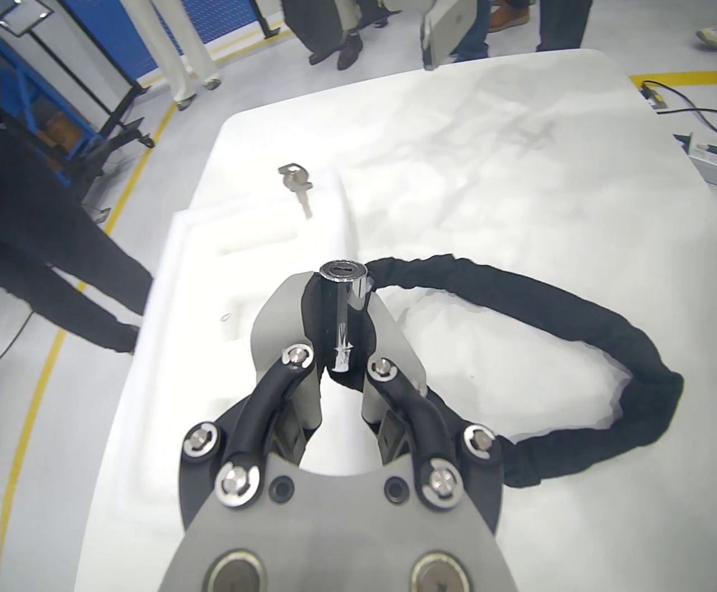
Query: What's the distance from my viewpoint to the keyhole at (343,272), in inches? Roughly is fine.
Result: 4 in
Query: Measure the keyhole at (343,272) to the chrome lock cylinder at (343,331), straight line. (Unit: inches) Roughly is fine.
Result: 1 in
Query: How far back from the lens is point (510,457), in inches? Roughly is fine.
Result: 7 in
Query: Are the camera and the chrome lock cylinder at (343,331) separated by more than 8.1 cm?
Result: yes
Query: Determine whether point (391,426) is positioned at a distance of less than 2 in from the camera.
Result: no
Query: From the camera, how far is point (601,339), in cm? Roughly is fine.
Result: 18 cm
